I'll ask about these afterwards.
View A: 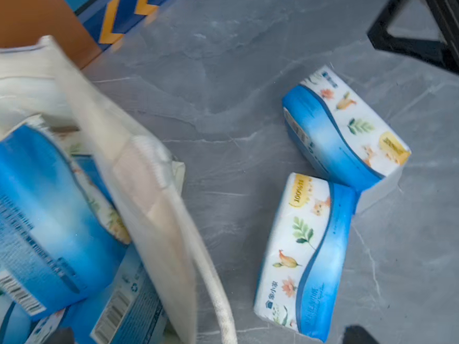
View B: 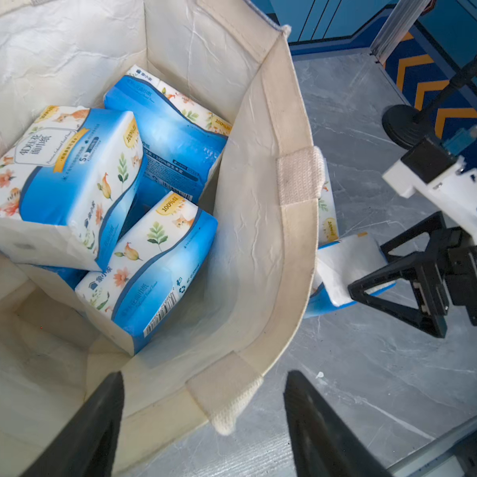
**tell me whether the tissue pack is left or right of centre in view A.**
Right

